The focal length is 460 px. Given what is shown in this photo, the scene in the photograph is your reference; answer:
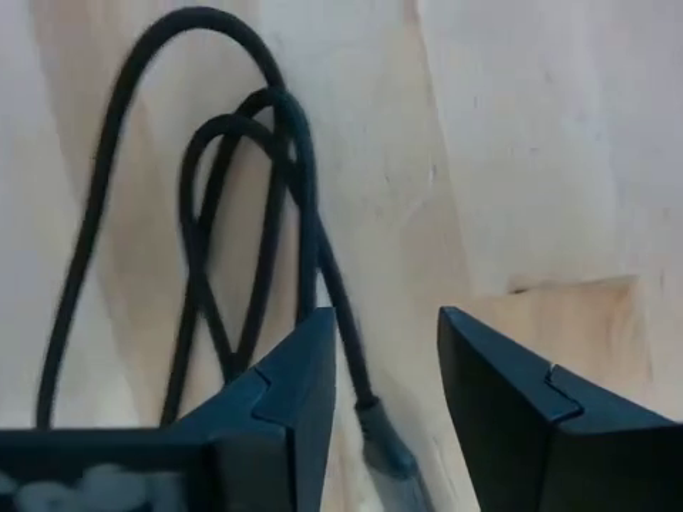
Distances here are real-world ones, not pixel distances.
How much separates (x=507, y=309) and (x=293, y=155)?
0.07 metres

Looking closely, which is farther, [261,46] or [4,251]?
[4,251]

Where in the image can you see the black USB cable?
(282, 187)

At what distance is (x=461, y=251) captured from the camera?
0.13m

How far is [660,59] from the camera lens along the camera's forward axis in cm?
11.3

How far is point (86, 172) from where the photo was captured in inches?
6.07

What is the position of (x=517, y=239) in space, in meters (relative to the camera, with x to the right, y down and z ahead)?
(0.048, -0.004, 0.125)

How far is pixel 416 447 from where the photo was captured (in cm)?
13.6

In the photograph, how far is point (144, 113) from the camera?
14.8cm

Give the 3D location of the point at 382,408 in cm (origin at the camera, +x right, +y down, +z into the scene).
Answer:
(1.2, 4.4, 13.4)

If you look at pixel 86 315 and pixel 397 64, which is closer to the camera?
pixel 397 64

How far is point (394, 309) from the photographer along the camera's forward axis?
13.5 centimetres

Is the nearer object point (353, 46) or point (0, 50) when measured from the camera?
point (353, 46)

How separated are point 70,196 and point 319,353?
0.395ft

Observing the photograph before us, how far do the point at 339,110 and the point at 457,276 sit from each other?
58 millimetres

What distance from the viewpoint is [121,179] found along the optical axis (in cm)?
15.1

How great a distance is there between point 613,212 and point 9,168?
190 mm

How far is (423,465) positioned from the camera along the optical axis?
136 mm
